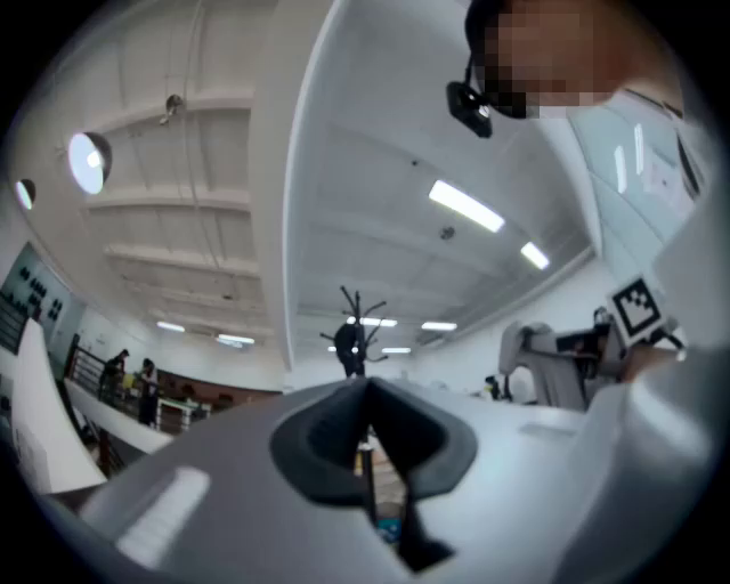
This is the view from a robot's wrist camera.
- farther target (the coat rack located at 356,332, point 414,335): point 414,335
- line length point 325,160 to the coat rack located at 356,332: 2.29 metres
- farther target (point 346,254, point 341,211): point 346,254
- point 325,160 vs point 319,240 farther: point 319,240
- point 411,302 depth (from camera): 4.87 metres
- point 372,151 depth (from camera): 1.86 metres
